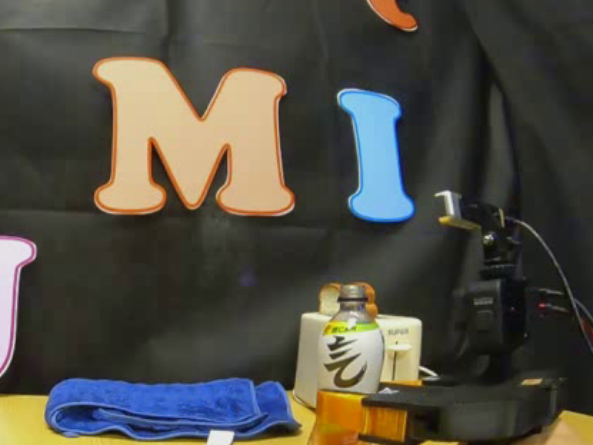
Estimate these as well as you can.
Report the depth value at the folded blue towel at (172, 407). The estimated depth of the folded blue towel at (172, 407) from the camera is 53.3 centimetres.
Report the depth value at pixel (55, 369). The estimated depth of pixel (55, 369) from the camera is 60.5 centimetres.
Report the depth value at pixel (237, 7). The estimated depth of pixel (237, 7) from the camera is 91.2 centimetres.
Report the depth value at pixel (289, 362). The estimated depth of pixel (289, 362) from the camera is 79.0 centimetres.
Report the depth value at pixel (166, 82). The estimated depth of pixel (166, 82) from the camera is 77.4 centimetres.
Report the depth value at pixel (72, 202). The estimated depth of pixel (72, 202) from the camera is 66.5 centimetres.
